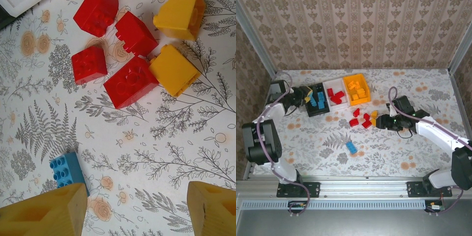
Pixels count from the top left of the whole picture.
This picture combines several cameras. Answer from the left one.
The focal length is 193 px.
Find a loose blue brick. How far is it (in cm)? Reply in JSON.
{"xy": [67, 169], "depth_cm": 25.0}
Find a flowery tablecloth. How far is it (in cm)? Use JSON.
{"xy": [212, 128], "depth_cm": 17.5}
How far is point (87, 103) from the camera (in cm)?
24.9
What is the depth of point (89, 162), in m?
0.252
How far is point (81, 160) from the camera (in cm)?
26.0
